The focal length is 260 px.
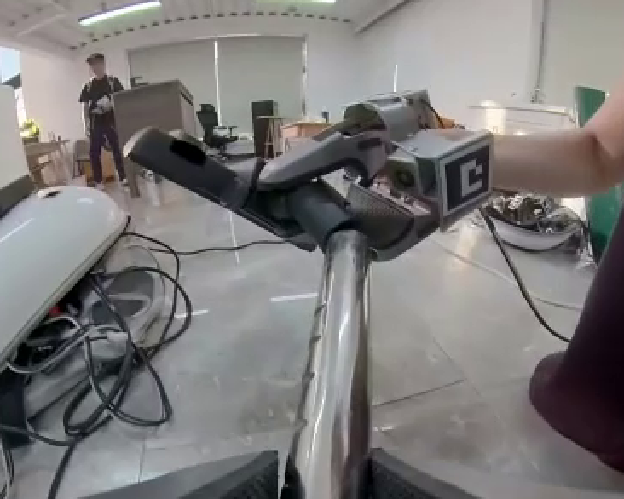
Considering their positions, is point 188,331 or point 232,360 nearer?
point 232,360

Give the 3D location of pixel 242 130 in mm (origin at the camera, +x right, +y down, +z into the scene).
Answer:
(-1386, -2496, 5331)

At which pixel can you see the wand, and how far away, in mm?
(333, 401), 88 mm

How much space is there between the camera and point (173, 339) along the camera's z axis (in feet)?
1.154

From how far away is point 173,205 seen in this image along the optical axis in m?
1.337

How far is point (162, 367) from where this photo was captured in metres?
0.299

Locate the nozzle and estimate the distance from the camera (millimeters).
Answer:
[236, 183], 233 millimeters

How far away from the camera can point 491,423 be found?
8.53 inches

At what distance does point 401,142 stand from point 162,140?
188 mm

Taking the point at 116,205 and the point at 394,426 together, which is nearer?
the point at 394,426

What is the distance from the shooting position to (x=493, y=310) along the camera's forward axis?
1.428ft

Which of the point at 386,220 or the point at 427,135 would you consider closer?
the point at 427,135

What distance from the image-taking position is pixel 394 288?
49.8 centimetres

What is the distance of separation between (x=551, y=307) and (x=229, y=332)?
0.690m

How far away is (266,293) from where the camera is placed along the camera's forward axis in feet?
1.548

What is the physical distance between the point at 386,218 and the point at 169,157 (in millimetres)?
190

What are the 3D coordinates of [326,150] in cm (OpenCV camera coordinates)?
(1.1, -7.9, 21.1)

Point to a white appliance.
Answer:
(7, 290)

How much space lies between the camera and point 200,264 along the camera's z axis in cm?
59.6

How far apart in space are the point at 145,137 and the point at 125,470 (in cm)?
31.4
